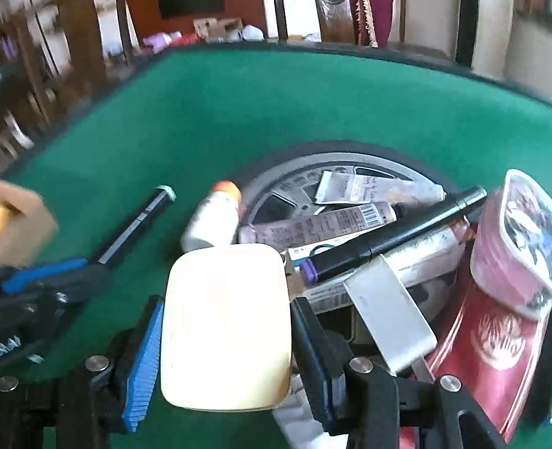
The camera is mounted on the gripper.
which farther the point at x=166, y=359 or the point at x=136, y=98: point at x=136, y=98
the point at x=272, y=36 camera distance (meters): 1.892
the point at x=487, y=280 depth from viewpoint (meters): 0.138
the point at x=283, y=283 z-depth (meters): 0.111
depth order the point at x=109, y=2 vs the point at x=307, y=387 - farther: point at x=109, y=2
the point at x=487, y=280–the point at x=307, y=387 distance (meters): 0.120
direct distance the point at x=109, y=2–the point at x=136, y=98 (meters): 2.392
